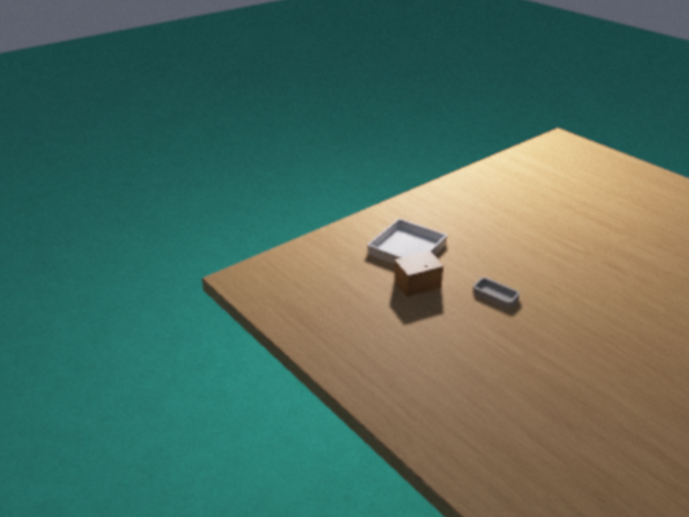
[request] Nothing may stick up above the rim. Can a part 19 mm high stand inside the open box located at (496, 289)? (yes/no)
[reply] No.
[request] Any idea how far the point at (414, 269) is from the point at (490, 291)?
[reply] 139 mm.
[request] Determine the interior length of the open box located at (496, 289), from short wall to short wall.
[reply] 67 mm.
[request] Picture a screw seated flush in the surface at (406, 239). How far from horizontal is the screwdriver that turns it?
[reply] 89°.
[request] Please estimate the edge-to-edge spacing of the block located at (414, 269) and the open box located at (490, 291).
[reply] 53 mm.
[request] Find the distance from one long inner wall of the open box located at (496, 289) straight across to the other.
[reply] 32 mm.
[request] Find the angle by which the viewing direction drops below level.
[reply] 35°.
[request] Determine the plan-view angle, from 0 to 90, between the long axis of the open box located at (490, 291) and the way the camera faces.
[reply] 51°.
